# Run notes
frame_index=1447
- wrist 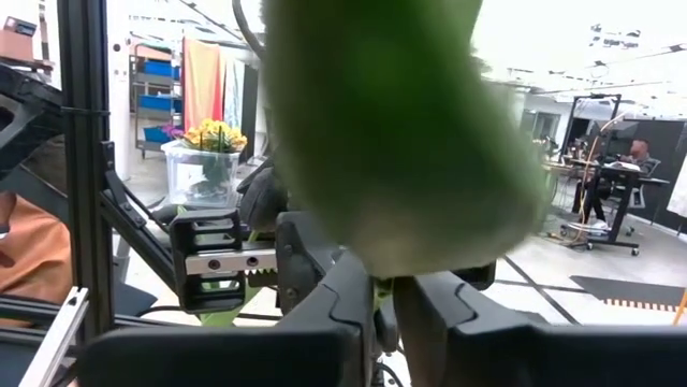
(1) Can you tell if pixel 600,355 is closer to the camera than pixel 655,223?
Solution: yes
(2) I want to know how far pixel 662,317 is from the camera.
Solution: approx. 2.64 meters
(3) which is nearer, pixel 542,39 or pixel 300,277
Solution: pixel 300,277
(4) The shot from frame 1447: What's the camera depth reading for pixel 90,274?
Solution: approx. 0.43 meters
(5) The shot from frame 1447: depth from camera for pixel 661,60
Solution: approx. 4.06 meters
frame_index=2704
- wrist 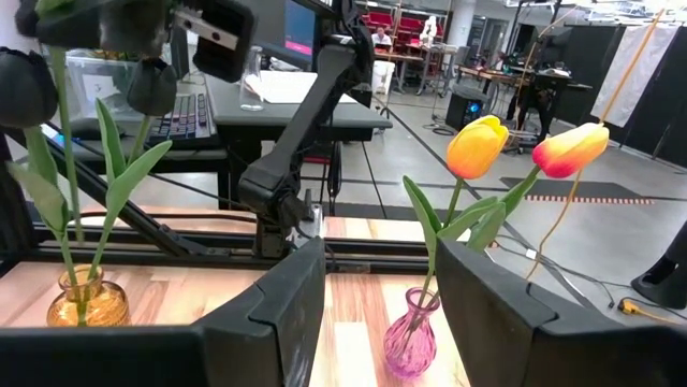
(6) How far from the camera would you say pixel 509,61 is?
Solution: approx. 4.54 meters
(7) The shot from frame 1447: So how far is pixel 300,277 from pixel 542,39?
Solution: approx. 5.16 meters
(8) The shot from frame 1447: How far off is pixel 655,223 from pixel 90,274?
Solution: approx. 6.17 meters
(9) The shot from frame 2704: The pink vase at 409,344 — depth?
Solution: approx. 0.40 meters
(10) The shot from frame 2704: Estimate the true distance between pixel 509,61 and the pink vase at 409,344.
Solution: approx. 5.01 meters
